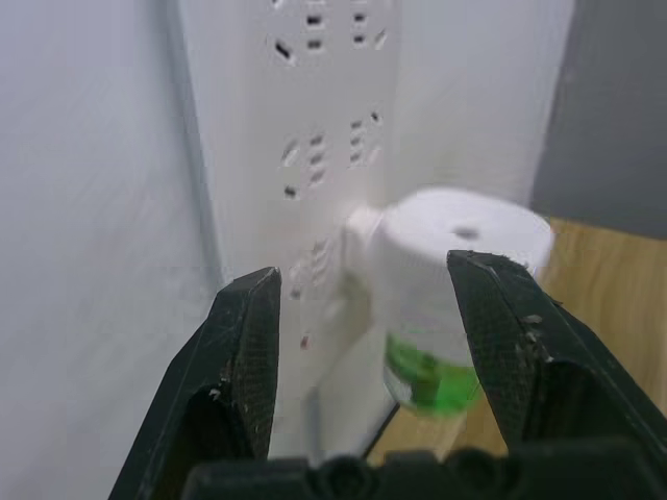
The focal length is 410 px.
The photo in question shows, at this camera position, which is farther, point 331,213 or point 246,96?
point 331,213

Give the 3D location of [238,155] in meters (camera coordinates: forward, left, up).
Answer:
(0.115, 0.027, 0.026)

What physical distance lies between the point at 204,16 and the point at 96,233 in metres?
0.06

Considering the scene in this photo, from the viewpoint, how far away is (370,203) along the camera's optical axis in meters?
0.19

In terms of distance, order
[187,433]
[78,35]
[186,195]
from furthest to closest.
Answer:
1. [186,195]
2. [78,35]
3. [187,433]

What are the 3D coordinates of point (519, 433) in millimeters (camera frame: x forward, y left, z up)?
(70, -32, -32)

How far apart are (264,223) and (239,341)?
0.07m

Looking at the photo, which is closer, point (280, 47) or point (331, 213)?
point (280, 47)

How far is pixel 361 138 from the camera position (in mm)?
162

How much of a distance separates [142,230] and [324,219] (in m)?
0.07

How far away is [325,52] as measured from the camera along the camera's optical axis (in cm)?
13.1

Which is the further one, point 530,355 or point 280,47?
point 280,47

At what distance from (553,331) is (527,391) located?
0.035 ft

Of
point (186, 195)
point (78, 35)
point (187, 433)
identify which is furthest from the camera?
point (186, 195)

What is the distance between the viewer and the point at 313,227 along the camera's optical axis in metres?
0.15

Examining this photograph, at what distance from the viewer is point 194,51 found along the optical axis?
0.10 meters

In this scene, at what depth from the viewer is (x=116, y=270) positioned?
0.390 ft

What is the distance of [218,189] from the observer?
113mm

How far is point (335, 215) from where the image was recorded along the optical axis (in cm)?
16.2

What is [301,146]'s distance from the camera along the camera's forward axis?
13.6 cm

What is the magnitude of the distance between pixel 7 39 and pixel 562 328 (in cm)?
12.2

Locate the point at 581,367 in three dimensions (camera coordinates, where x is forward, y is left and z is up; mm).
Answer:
(62, -38, -18)
